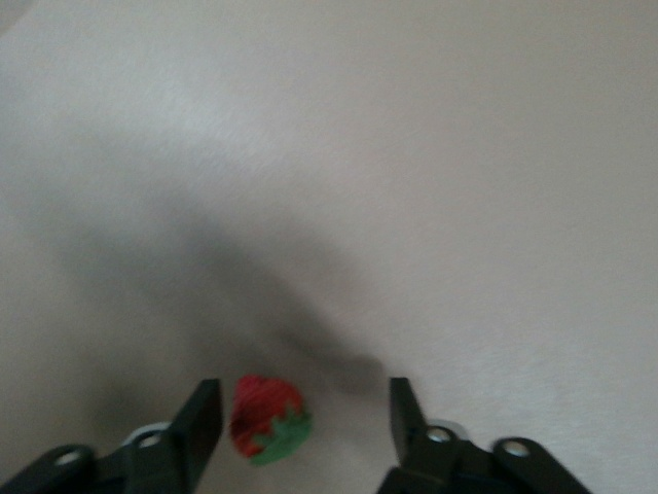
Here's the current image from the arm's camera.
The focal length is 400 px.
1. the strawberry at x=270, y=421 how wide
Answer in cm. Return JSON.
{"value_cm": 3.3}
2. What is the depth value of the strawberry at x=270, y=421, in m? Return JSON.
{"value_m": 0.156}
